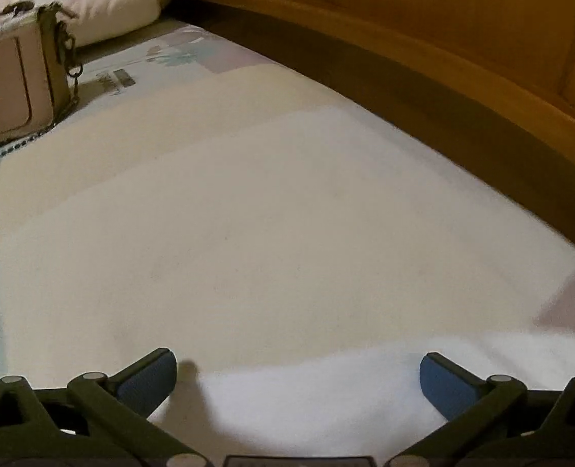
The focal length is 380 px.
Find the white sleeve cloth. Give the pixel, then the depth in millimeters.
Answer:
(313, 406), 122 millimeters

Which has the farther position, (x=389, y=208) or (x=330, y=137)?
(x=330, y=137)

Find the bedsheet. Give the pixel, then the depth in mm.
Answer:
[236,223], 201 mm

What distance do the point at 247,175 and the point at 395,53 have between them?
0.135m

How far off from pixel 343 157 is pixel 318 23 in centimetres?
14.7

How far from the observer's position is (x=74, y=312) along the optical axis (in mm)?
162

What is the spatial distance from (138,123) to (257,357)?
234 millimetres

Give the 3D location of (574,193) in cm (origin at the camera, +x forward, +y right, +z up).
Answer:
(18.4, 17.6, 2.9)

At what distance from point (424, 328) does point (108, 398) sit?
0.124 m

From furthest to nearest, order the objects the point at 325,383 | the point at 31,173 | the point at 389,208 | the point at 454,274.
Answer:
the point at 31,173 > the point at 389,208 > the point at 454,274 > the point at 325,383

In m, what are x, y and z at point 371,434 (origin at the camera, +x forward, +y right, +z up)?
(0.114, 0.028, -0.068)

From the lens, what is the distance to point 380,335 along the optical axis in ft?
0.484

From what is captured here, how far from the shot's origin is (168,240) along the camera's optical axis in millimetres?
193

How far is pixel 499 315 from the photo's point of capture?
0.149 meters

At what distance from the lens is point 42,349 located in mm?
147

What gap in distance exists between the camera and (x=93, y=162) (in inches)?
10.02

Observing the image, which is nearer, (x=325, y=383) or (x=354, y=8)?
(x=325, y=383)

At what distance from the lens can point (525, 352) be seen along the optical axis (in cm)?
13.1

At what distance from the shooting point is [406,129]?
10.85 inches
